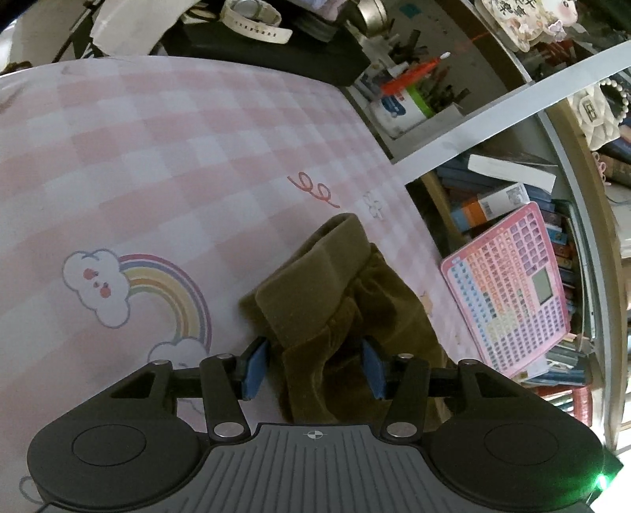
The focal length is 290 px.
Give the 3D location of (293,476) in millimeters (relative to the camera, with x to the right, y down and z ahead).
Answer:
(-4, 39, 46)

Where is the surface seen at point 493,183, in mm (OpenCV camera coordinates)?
(309, -155, 432)

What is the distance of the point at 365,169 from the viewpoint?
1.202 feet

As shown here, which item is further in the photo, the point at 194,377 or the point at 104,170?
the point at 104,170

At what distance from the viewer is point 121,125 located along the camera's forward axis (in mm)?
138

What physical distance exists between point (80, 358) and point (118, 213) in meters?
0.076

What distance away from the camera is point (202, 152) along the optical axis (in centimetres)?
18.1

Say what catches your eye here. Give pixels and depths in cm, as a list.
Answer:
- ribbed cuff (315,272): 14.1 cm
- pink button board (512,288): 42.9 cm
- olive-green garment (335,315): 14.5 cm
- pink checked cloth (177,158): 16.5 cm

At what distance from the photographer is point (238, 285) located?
0.556ft

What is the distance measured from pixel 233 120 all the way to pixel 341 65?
27.7 cm

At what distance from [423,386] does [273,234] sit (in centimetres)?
15.2

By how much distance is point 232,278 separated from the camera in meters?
0.168

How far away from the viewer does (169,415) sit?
0.061m

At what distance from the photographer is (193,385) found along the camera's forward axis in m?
0.090

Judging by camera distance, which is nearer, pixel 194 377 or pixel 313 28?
pixel 194 377

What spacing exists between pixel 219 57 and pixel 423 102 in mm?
368

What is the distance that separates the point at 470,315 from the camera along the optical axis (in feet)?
1.473

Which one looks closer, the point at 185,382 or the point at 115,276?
the point at 185,382
